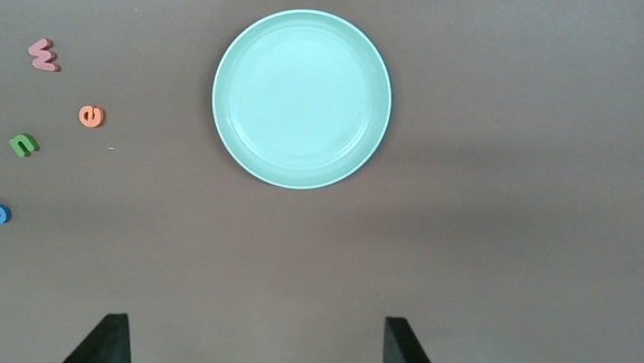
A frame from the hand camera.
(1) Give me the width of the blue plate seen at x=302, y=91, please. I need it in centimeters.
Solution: ~19.7 centimeters
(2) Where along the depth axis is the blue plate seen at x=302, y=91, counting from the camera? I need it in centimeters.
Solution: ~49.5 centimeters
